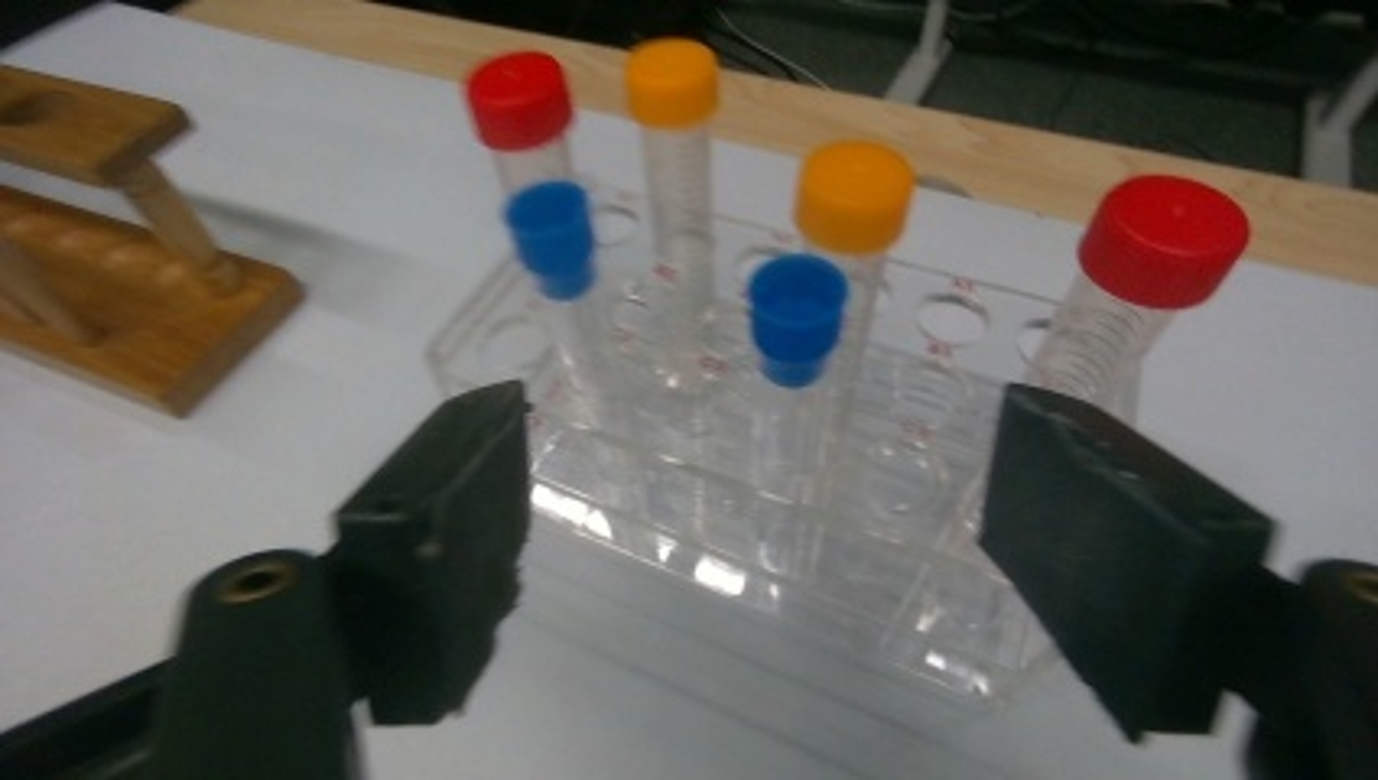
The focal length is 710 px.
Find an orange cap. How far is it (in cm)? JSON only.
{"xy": [853, 193], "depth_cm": 12.2}
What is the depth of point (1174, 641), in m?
0.07
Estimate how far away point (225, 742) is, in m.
0.05
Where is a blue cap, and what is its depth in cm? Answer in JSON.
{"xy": [797, 290], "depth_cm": 11.5}
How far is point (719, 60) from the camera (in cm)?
161.3
